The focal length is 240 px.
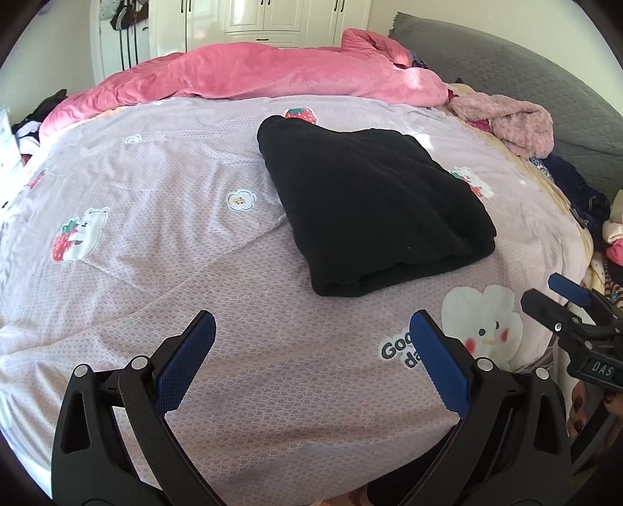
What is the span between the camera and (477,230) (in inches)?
7.57

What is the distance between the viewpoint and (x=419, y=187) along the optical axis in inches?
7.87

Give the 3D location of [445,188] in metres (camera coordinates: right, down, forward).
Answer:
(0.128, -0.058, 0.199)

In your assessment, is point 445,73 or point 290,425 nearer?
point 290,425

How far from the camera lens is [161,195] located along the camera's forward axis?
0.23 metres

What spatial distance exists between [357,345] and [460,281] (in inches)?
4.71

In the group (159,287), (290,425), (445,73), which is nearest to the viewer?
(290,425)

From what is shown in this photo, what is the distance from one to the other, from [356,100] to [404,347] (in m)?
0.53

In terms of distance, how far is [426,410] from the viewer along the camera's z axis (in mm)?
122

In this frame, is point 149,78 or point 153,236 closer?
point 153,236

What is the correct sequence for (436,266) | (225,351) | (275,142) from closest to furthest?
(225,351), (436,266), (275,142)

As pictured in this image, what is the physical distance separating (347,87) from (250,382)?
0.58 meters

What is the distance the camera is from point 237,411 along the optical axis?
0.377 ft

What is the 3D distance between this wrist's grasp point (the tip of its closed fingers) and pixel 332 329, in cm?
3.8

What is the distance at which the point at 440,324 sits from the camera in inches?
6.56

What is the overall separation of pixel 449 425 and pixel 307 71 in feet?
1.98

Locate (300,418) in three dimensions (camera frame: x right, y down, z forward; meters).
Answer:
(-0.007, 0.102, 0.118)

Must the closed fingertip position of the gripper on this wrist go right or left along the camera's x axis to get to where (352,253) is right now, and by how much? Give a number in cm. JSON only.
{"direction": "right", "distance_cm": 2.7}

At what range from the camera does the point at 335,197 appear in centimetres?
18.3

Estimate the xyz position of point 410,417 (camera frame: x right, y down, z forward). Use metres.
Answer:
(0.066, 0.112, 0.119)

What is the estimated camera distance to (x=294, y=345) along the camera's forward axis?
0.15 m

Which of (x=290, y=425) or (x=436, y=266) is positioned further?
(x=436, y=266)

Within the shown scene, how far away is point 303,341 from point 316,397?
39 mm

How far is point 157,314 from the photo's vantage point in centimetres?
14.2

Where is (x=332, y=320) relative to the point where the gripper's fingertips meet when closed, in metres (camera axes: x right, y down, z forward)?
(0.015, 0.016, 0.032)

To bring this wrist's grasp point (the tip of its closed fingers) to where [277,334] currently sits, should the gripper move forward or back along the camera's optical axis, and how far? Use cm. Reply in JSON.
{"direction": "forward", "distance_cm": 2.2}

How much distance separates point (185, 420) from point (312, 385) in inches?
3.38
